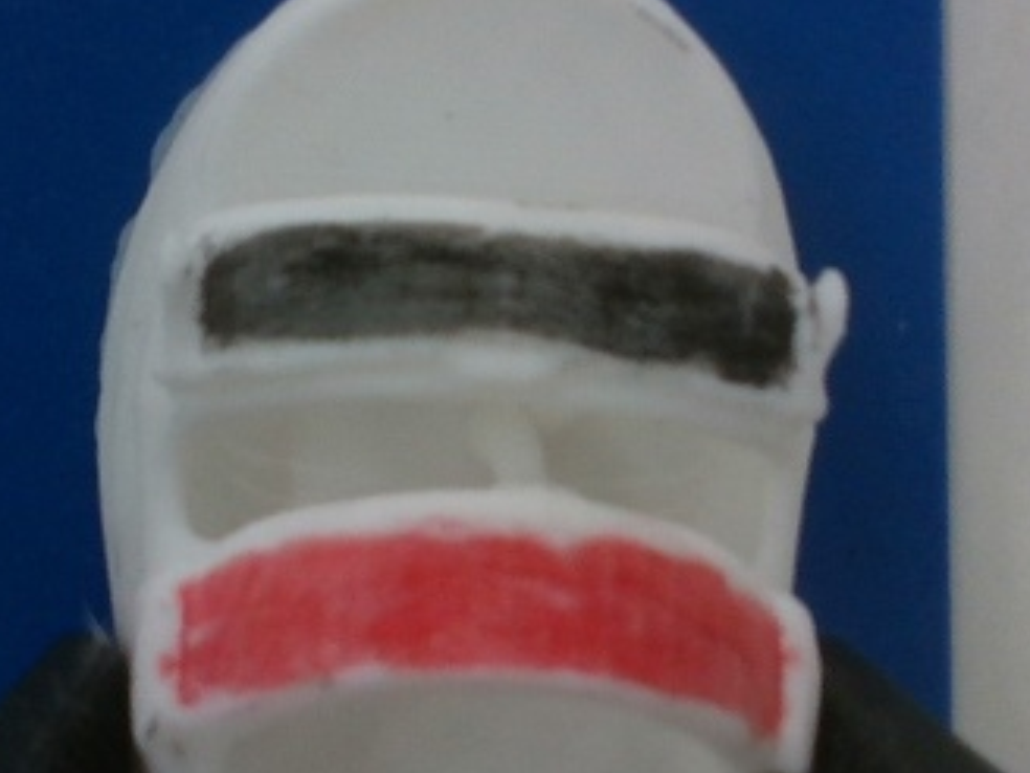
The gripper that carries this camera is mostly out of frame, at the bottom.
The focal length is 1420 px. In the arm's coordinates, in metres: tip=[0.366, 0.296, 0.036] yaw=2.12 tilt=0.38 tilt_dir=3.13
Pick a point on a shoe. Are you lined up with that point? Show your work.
Shoe: at (472, 460)
Spot straight below the gripper: (428, 751)
Gap right in the picture ~ -0.004 m
Gap up in the picture ~ 0.026 m
Picture right, in the arm's axes = (cos(yaw), sin(yaw)) = (cos(2.12), sin(2.12)) = (-0.522, 0.853)
Picture up, in the arm's axes = (-sin(yaw), cos(yaw)) = (-0.853, -0.522)
Move = gap right * picture right + gap up * picture up = -0.004 * (-0.522, 0.853) + 0.026 * (-0.853, -0.522) = (-0.020, -0.017) m
Goal = tip + move = (0.366, 0.296) + (-0.020, -0.017) = (0.346, 0.279) m
Length of the move = sqrt((-0.020)**2 + (-0.017)**2) = 0.026 m
Lined up (within 0.02 m)? 0.026 >= 0.02, so no
